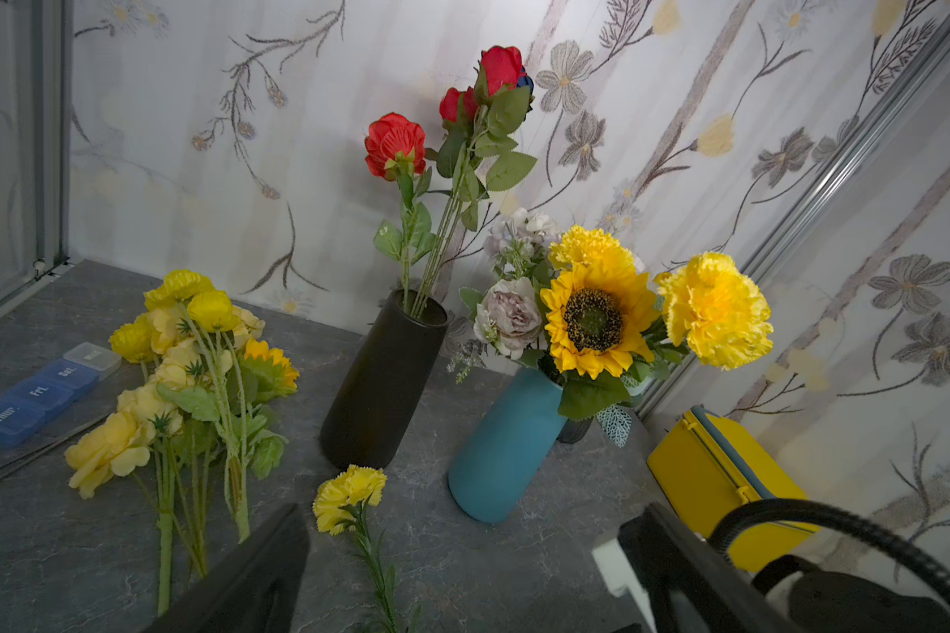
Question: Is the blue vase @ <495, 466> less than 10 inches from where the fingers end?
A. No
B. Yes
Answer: A

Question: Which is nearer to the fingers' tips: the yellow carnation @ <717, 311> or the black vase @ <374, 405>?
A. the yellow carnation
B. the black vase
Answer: A

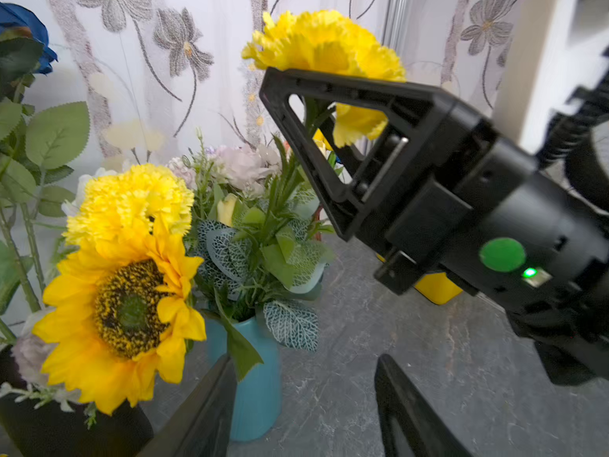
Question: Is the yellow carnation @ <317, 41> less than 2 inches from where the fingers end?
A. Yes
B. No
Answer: B

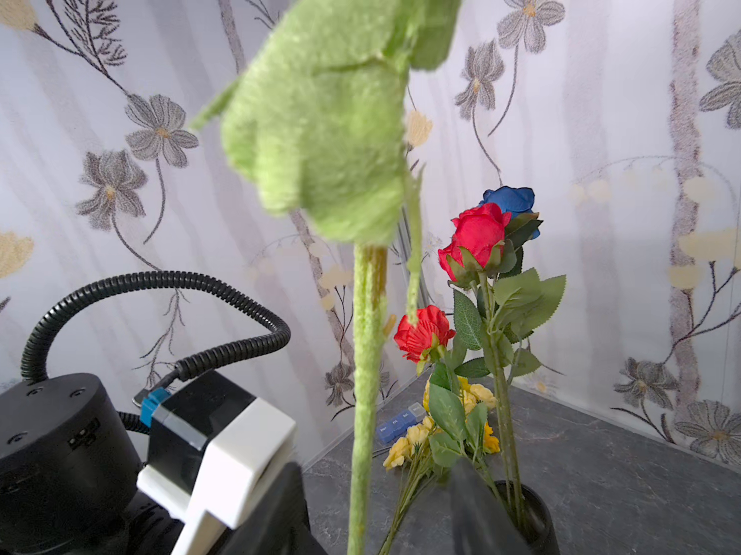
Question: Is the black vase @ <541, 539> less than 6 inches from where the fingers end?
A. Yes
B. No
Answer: B

